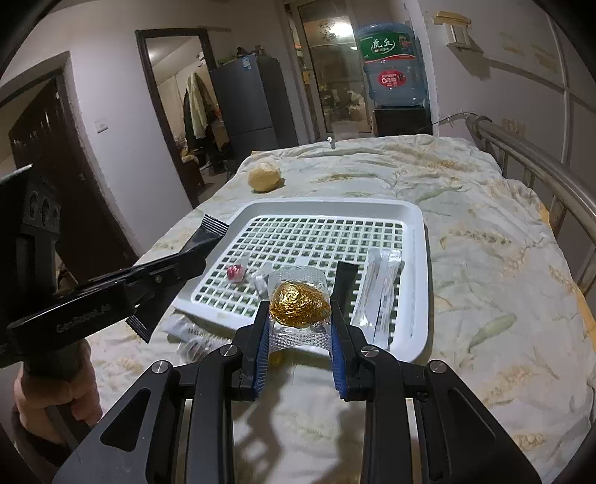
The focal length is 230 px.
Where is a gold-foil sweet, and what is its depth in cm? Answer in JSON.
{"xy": [298, 305], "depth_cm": 10.2}
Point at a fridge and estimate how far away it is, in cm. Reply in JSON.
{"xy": [249, 86], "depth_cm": 164.5}
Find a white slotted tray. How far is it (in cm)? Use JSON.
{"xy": [276, 231], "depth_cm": 37.9}
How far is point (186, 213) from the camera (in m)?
1.736
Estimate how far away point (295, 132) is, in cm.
232.4
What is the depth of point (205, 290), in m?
0.312
